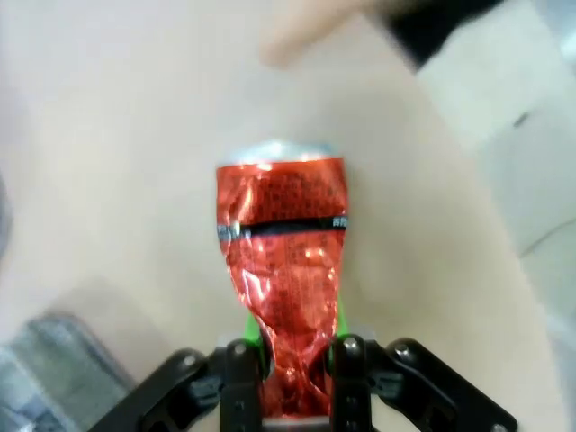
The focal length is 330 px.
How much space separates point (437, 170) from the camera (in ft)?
0.566

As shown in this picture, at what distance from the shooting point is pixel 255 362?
3.87 inches

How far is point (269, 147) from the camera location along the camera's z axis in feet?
0.589

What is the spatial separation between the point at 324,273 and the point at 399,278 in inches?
3.35

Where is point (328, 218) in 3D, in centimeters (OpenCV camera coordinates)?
(1.5, -0.2, 12.0)

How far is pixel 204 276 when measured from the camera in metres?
0.195

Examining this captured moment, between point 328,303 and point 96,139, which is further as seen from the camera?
point 96,139

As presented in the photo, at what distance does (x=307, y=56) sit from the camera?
170 millimetres

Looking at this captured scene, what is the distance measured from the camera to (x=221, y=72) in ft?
0.576

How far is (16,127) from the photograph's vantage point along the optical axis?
0.637ft

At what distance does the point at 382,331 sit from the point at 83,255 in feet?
0.681

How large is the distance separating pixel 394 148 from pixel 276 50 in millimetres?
87

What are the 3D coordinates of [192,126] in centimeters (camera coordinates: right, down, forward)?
(-5.5, -5.6, 18.2)

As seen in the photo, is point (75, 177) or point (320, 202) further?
point (75, 177)

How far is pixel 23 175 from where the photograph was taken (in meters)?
0.199

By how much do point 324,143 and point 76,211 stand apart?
0.565 ft

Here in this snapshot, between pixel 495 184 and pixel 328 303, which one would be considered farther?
pixel 495 184
